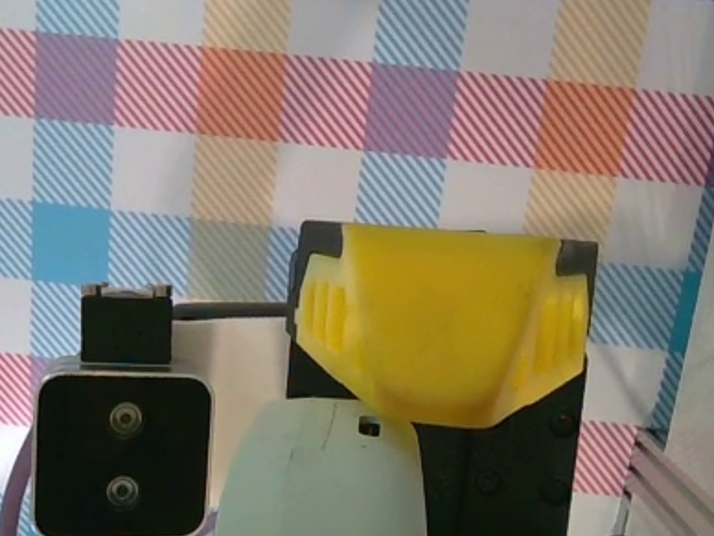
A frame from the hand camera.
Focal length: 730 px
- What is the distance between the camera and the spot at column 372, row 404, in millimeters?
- The depth is 102mm.
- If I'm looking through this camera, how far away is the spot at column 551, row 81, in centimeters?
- Estimated at 75.2cm.
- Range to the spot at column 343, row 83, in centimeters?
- The depth is 75.1cm.
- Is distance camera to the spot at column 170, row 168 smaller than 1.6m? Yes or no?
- Yes.
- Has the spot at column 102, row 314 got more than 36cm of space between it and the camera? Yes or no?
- No.
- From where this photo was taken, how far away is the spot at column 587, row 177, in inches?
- Its depth is about 30.1in.
